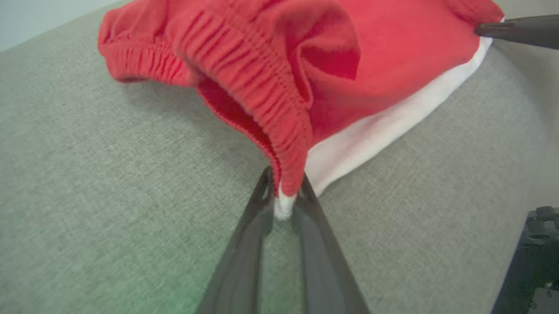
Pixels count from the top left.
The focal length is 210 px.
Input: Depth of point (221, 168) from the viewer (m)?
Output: 0.113m, roughly.
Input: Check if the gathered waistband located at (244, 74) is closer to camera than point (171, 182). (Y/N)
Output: Y
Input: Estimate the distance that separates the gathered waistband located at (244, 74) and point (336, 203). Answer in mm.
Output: About 75mm apart.
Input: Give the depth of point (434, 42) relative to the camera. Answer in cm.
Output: About 17.3cm.
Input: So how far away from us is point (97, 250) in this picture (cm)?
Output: Depth: 9.1cm.
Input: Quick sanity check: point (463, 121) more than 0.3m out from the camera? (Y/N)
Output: N
